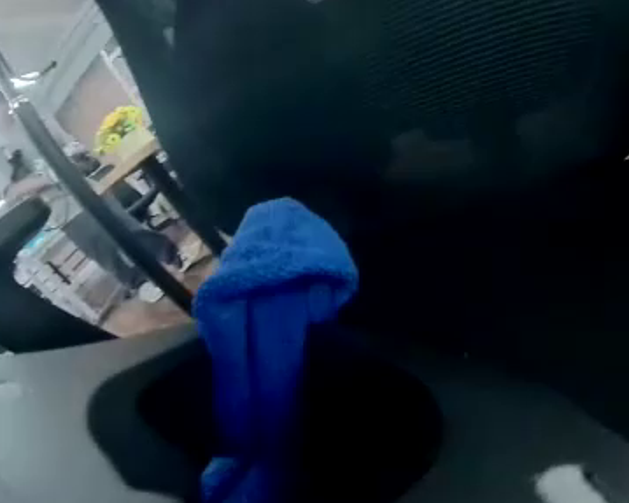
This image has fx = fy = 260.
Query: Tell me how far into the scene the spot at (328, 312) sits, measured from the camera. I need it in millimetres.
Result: 97 mm
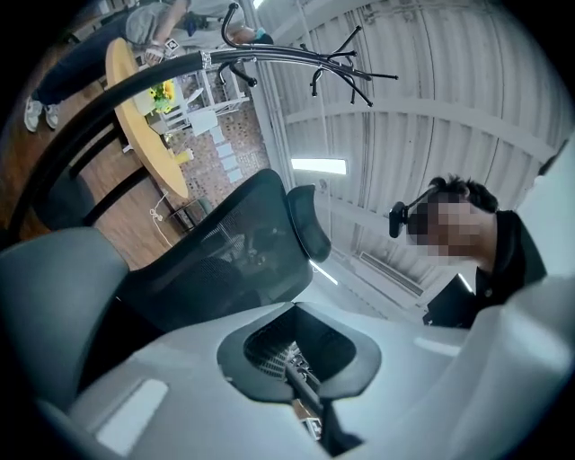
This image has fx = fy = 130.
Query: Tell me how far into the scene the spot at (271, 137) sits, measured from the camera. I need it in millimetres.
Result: 2427 mm
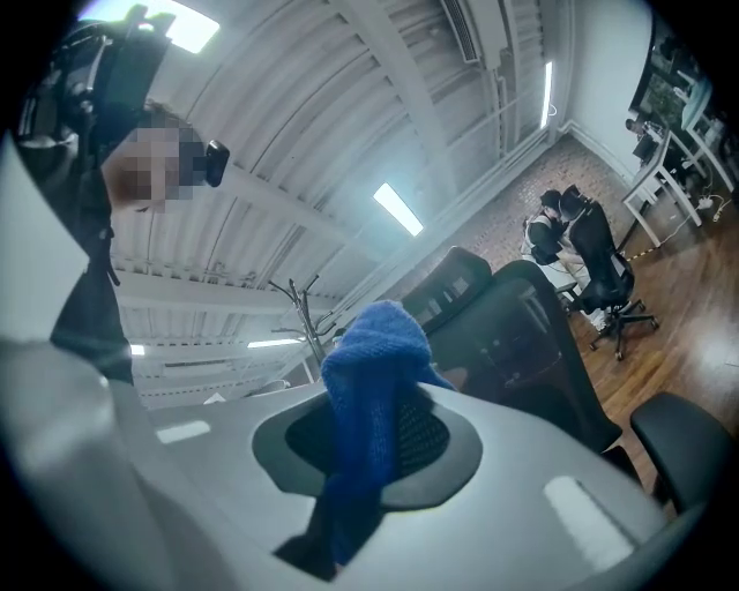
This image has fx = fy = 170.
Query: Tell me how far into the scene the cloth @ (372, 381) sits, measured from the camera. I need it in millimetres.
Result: 84 mm
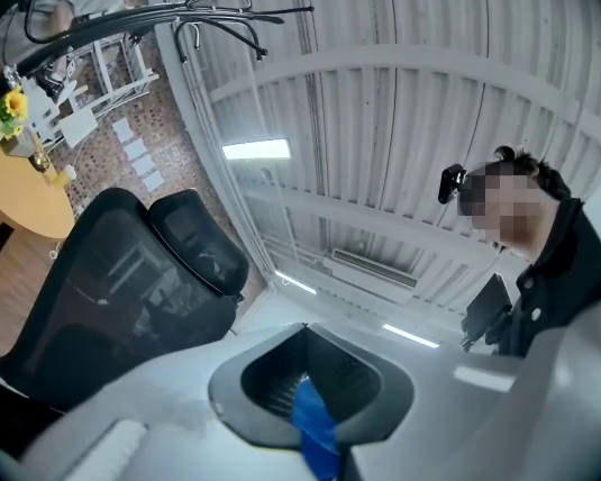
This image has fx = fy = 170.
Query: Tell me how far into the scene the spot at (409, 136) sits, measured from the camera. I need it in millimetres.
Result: 1250 mm
